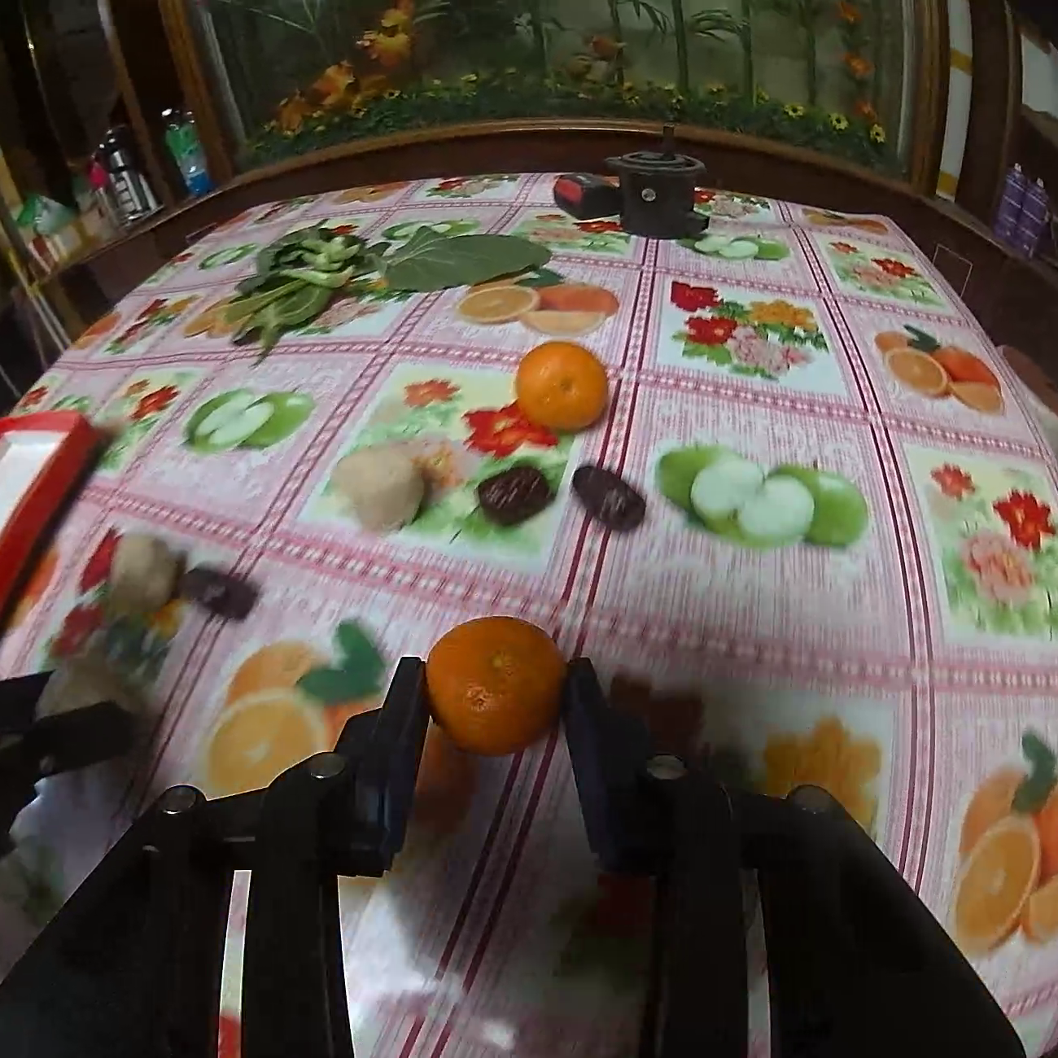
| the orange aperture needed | 30 mm |
